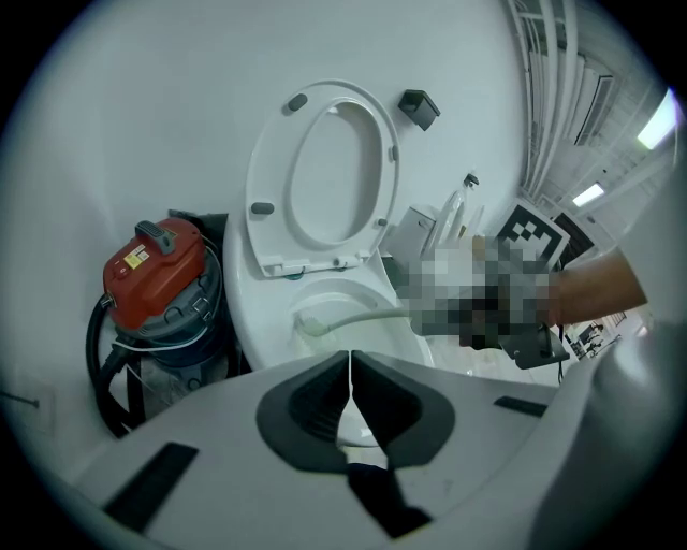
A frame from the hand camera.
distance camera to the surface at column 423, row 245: 80.4 centimetres.
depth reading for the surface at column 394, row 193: 42.4 centimetres.
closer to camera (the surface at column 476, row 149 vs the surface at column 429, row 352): The surface at column 429, row 352.
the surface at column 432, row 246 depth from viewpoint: 77.6 centimetres.
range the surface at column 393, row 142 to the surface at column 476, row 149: 143.1 centimetres.
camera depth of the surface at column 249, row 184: 21.0 centimetres.
